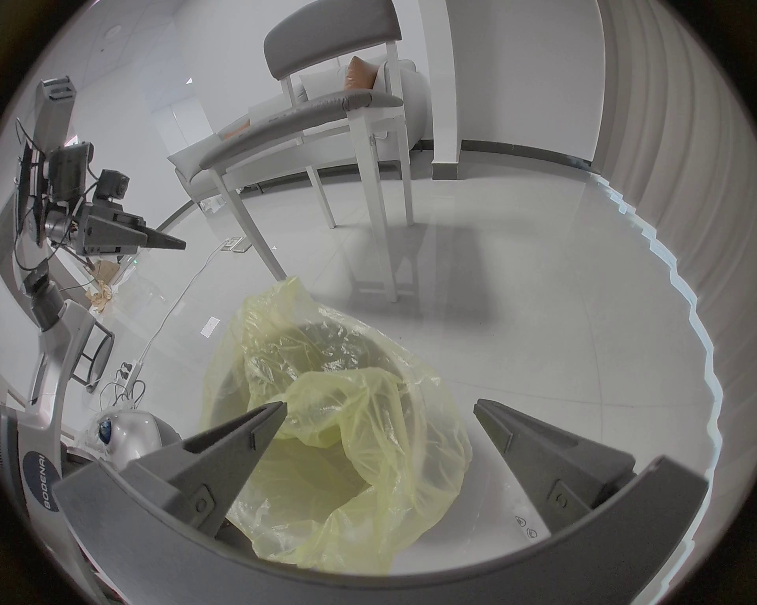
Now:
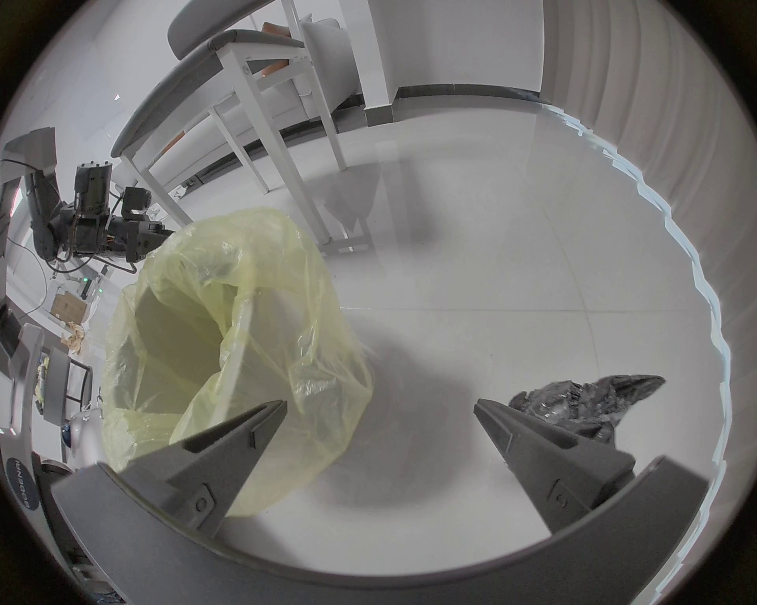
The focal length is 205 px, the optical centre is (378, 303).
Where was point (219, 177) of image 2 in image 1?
[282, 192]
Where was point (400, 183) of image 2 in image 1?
[463, 254]
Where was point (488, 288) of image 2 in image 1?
[527, 374]
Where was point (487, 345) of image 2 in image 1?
hidden
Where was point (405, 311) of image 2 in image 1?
[459, 383]
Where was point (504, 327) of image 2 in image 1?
[534, 410]
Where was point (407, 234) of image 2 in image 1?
[467, 311]
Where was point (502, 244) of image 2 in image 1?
[544, 334]
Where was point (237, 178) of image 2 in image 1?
[301, 198]
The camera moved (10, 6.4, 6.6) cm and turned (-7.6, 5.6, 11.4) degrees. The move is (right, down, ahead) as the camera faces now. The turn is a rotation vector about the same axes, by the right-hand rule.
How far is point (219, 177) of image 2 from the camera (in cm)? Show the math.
Match in image 1: (282, 192)
Lens distortion: too large to triangulate
Depth: about 109.4 cm
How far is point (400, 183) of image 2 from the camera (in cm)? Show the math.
Match in image 1: (463, 254)
Lens distortion: too large to triangulate
Depth: about 52.5 cm
